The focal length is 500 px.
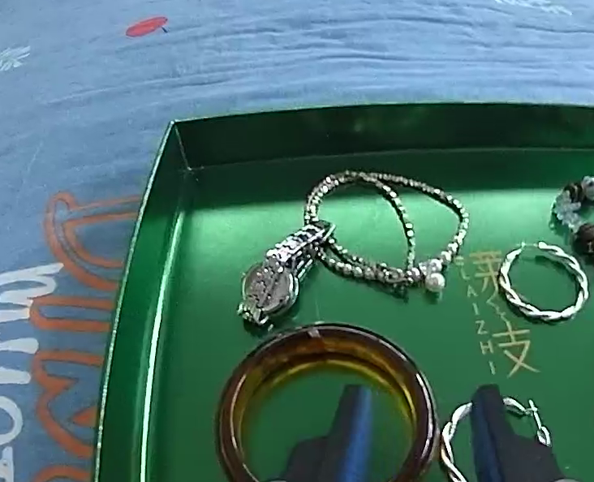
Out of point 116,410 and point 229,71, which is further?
point 229,71

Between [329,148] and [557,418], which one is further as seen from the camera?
[329,148]

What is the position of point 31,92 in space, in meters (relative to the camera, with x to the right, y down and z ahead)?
(-0.240, -0.128, 0.380)

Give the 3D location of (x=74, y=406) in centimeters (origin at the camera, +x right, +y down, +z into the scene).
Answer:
(-9.5, 6.4, 18.4)

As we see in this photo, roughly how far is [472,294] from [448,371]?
3.8 cm

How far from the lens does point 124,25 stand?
0.448 m

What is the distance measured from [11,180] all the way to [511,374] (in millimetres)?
316

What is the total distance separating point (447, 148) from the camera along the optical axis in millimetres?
255

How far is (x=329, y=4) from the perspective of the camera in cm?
43.1

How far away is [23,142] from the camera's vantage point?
1.066ft

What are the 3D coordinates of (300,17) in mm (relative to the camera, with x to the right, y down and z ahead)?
(-5, -196, 412)

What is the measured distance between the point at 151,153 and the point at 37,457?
0.179 metres

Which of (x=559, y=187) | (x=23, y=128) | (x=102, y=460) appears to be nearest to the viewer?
(x=102, y=460)

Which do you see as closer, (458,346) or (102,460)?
(102,460)

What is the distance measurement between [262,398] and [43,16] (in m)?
0.590

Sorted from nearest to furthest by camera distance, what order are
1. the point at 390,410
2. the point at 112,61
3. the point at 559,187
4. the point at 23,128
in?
1. the point at 390,410
2. the point at 559,187
3. the point at 23,128
4. the point at 112,61

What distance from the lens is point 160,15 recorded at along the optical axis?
453 mm

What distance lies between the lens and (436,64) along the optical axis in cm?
34.1

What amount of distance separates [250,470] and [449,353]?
3.40 inches

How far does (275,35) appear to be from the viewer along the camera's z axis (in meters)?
0.388

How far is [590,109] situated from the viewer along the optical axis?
0.233 meters

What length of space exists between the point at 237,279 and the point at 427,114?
4.91 inches

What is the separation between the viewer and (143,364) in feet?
0.600
